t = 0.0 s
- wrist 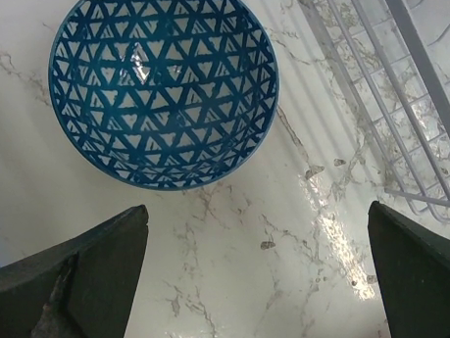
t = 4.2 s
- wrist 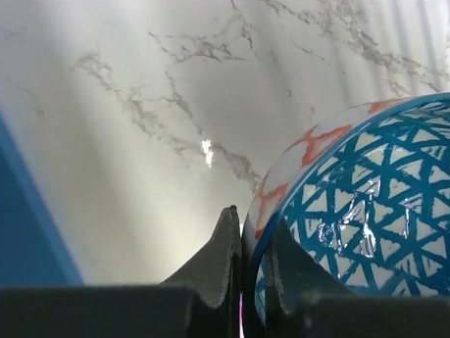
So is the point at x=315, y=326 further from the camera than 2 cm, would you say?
yes
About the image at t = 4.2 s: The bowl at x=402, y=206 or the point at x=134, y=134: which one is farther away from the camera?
point at x=134, y=134
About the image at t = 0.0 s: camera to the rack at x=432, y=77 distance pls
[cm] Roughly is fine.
16
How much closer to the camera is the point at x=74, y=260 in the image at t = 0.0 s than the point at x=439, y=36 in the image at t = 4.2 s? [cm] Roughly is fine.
10
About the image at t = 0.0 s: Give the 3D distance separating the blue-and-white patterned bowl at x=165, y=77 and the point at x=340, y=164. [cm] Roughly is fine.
14
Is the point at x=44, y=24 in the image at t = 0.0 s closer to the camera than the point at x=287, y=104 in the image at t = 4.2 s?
no
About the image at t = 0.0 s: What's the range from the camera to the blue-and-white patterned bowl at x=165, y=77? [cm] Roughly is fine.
25
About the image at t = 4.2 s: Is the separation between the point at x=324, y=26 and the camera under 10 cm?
no
